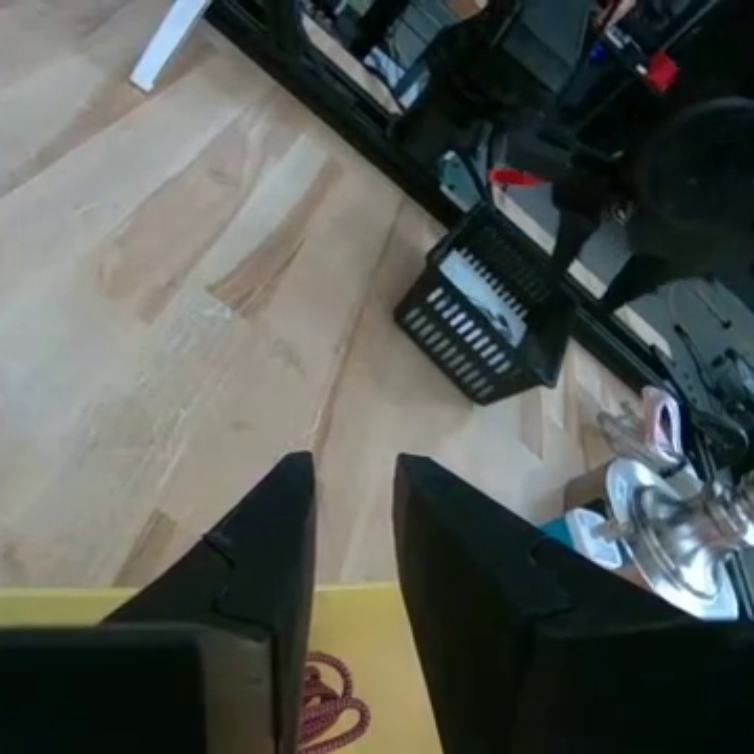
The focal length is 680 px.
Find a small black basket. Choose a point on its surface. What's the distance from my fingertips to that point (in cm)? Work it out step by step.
Where the fingertips would meet: pixel (369, 490), depth ~ 10.9 cm
Small black basket: pixel (484, 313), depth ~ 42.4 cm
Forward = object depth - fingertip depth = 42.4 - 10.9 = 31.5 cm
Right of the fingertips ~ 10.2 cm
Down from the fingertips ~ -5.7 cm
Straight-line distance = sqrt(forward**2 + right**2 + down**2) = sqrt(31.5**2 + 10.2**2 + (-5.7)**2) = 33.6 cm
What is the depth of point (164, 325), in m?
0.33
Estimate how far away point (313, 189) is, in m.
0.49
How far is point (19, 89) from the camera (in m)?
0.36
